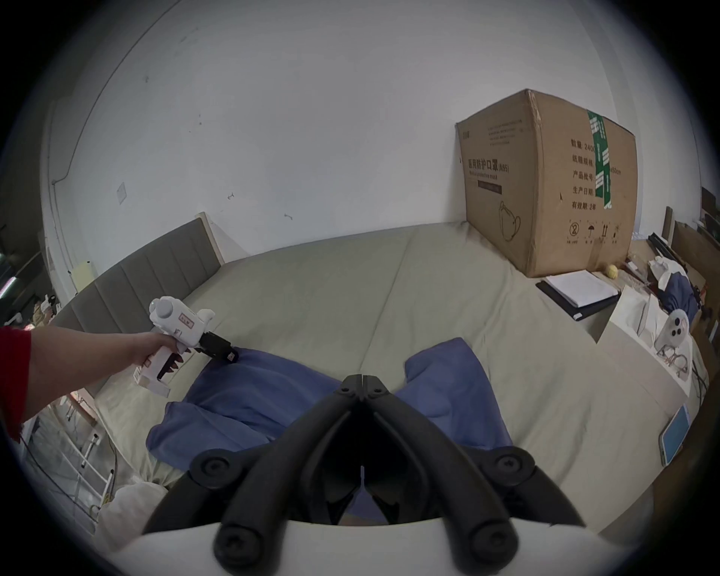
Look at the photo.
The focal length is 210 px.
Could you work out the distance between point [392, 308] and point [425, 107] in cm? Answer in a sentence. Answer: I'd say 94.0 cm.
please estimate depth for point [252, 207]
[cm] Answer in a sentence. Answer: I'd say 106.6 cm.
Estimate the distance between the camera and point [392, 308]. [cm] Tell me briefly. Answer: Maybe 47.8 cm.
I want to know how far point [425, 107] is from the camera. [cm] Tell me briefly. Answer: About 71.9 cm.
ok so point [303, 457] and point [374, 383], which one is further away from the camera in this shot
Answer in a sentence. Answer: Point [374, 383] is more distant.
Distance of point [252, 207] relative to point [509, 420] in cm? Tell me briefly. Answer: About 134.5 cm, straight-line.
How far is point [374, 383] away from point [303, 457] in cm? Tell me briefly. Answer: Roughly 5.3 cm in a straight line.
